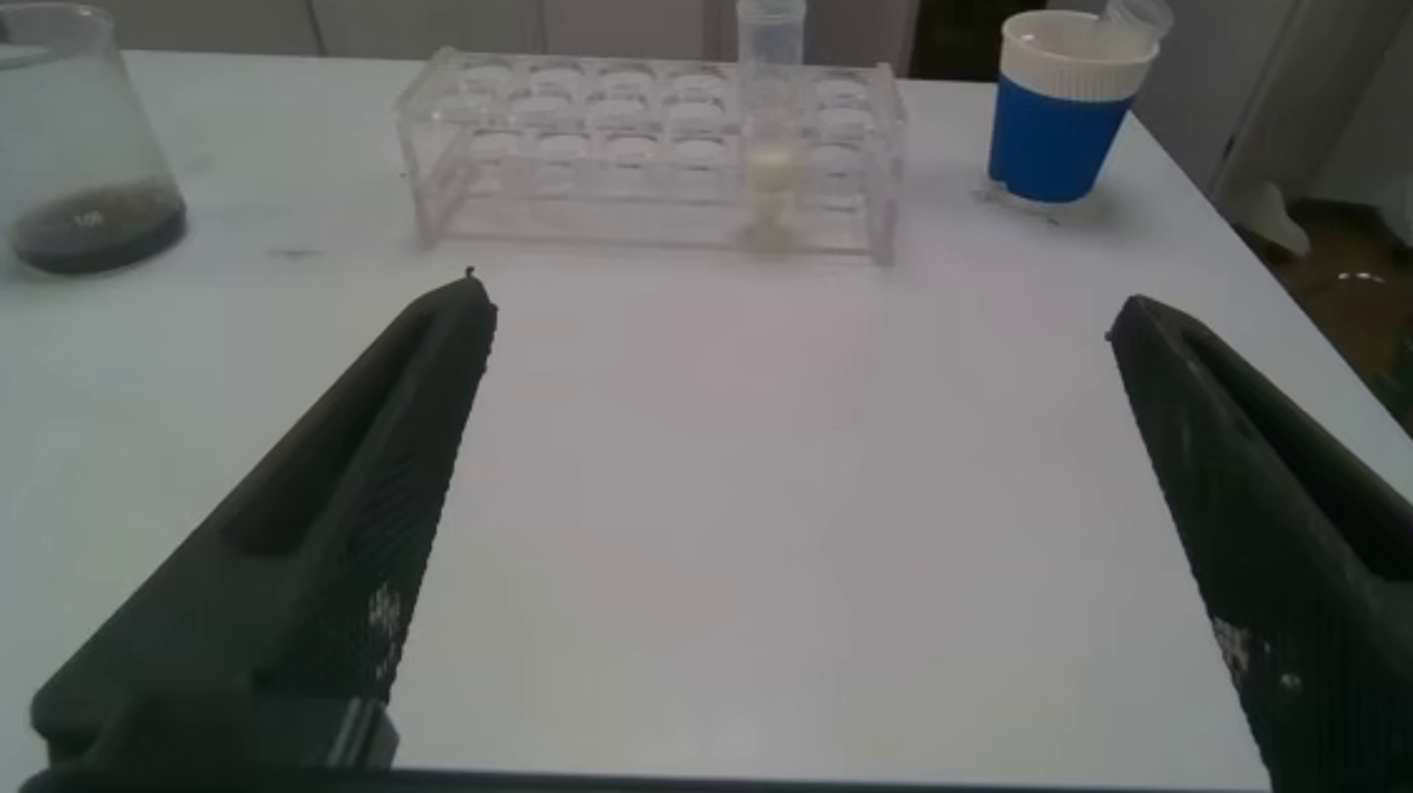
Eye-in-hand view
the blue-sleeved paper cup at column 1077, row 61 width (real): 2.5 inches.
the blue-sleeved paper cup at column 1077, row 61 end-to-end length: 4.1 inches.
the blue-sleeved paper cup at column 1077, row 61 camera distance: 15.5 inches.
